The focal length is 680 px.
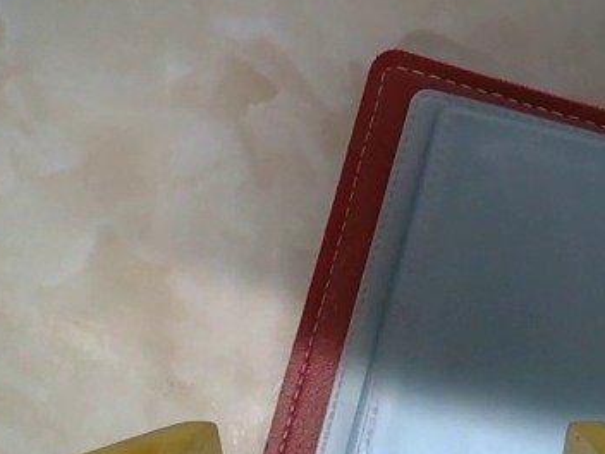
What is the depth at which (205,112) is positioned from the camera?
14.8cm

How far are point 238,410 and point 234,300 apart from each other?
0.025 meters

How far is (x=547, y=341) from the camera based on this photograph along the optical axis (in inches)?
4.68

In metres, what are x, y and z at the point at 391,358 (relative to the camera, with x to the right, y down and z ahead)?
(0.018, 0.026, 0.134)

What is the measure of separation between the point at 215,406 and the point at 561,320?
0.079 meters

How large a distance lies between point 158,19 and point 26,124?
0.042 meters

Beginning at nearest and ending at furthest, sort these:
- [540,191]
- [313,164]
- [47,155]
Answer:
[540,191] < [313,164] < [47,155]

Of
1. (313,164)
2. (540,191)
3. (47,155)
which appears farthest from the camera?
(47,155)

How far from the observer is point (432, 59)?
129 mm

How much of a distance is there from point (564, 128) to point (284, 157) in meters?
0.057

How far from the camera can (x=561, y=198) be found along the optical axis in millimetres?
119

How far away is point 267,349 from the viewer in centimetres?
14.9

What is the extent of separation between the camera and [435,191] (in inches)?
4.98

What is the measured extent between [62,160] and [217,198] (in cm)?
4.0

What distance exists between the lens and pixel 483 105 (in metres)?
0.124

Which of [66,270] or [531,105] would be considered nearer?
[531,105]

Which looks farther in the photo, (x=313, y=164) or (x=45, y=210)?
(x=45, y=210)

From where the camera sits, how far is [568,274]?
0.388 feet

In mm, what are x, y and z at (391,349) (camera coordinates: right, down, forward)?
(18, 24, 134)

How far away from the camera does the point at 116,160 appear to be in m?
0.157

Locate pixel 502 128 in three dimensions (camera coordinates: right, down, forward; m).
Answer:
(0.037, -0.018, 0.121)

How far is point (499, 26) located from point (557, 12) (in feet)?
0.036

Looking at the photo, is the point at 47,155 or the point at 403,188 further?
the point at 47,155
